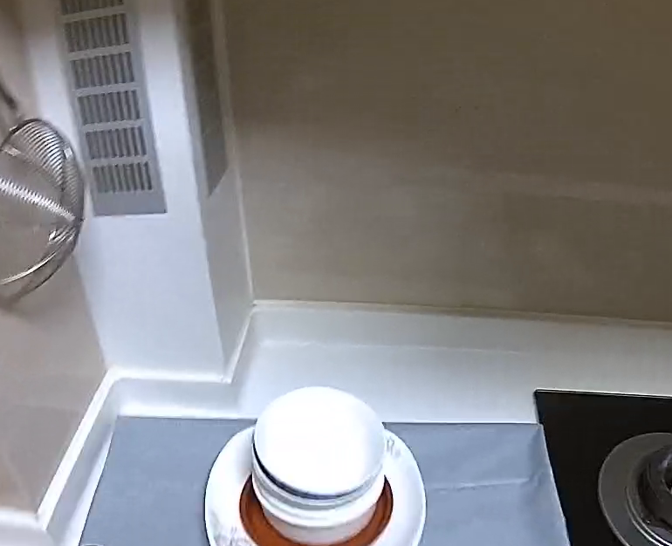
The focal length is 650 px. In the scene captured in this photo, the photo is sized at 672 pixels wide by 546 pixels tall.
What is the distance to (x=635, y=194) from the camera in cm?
71.4

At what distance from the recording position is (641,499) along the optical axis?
60.1 centimetres

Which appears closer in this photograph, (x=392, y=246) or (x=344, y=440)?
(x=344, y=440)

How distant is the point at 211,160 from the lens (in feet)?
2.154

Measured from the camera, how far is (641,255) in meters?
0.754

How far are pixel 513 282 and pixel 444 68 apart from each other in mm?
285

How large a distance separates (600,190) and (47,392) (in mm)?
644

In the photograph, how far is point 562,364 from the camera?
2.648ft

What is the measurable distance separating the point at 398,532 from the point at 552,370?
0.337 meters

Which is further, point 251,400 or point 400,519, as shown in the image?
point 251,400

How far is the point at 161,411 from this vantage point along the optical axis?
739 millimetres

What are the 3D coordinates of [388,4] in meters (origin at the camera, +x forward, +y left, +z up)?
(0.639, -0.054, 0.282)

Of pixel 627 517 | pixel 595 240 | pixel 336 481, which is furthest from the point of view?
pixel 595 240

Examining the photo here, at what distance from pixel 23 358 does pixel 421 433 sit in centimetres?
42.6

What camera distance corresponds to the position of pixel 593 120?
67.6 centimetres

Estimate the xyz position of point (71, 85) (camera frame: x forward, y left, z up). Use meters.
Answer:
(0.555, 0.241, 0.182)

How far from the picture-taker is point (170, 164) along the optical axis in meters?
0.601
